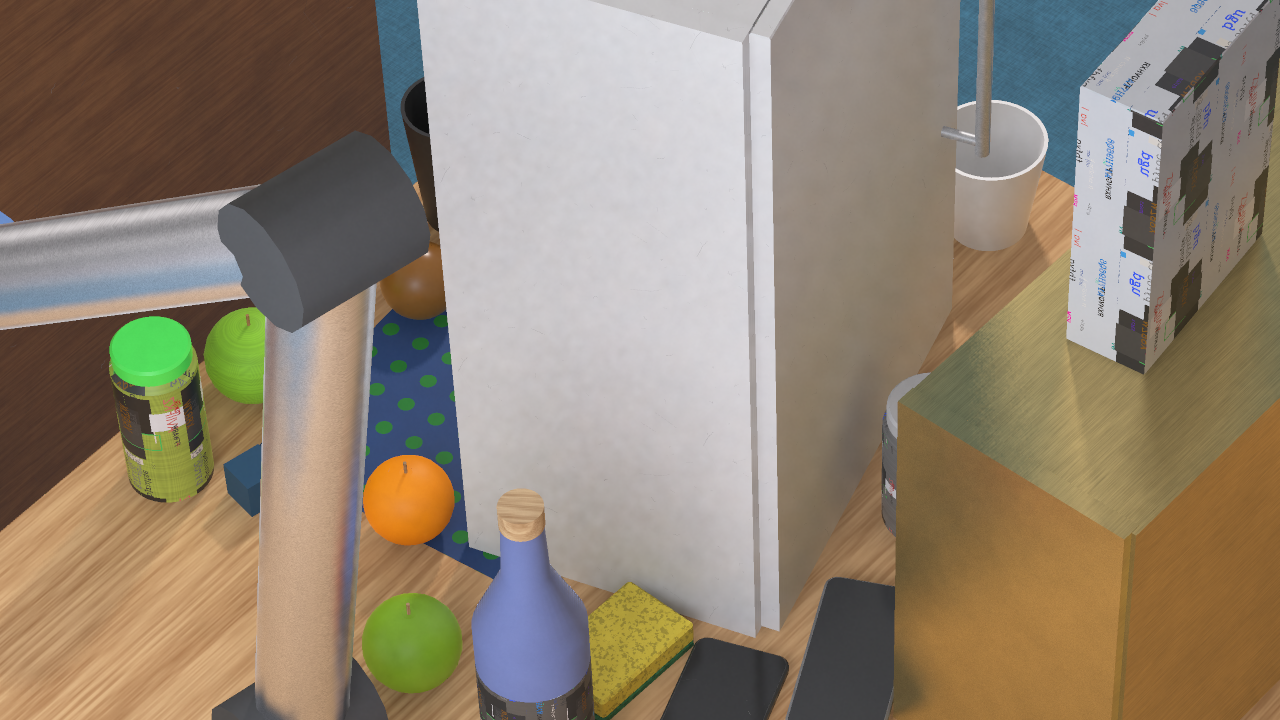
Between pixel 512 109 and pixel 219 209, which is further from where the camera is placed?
pixel 512 109

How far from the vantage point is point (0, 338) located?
3.684m

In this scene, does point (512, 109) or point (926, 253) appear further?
point (926, 253)

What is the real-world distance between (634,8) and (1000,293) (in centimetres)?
69.1

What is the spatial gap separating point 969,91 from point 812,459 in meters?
1.649

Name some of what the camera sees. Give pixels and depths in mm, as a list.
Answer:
- jar (160, 409): 3101 mm
- ball (417, 287): 3254 mm

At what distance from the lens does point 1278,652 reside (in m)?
3.008

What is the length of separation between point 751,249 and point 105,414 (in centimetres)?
119.7

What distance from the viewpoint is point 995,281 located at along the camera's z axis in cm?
330.4

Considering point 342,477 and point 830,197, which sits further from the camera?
point 830,197

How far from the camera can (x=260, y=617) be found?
9.010 feet

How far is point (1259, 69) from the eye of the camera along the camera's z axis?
2739 millimetres

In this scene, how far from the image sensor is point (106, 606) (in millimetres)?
3117

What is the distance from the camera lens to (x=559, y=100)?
2765 millimetres

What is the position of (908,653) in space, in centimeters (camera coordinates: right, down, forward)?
(18.1, 19.8, 296.2)

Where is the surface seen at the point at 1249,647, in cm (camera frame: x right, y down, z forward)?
(41.1, 19.4, 295.9)

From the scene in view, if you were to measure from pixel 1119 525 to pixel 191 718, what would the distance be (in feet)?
2.324

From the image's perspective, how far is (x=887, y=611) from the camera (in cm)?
307.9
